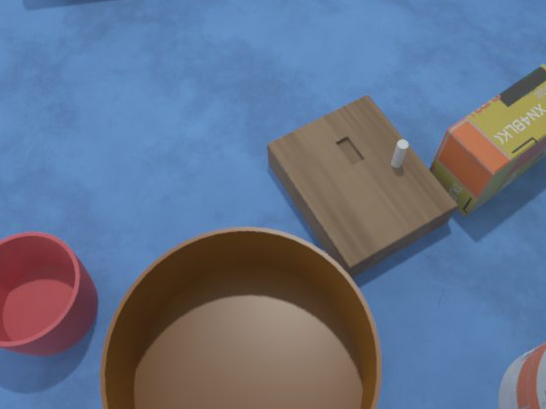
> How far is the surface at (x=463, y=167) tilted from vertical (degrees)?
0
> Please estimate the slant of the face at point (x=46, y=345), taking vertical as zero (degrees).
4
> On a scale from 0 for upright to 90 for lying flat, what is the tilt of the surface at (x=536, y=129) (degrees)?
90
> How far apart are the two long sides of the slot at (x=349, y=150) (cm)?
0.7
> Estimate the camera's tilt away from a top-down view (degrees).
26
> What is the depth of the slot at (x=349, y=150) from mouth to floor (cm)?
0.3
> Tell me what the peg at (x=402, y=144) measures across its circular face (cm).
0.5
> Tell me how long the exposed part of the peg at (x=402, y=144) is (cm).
1.8
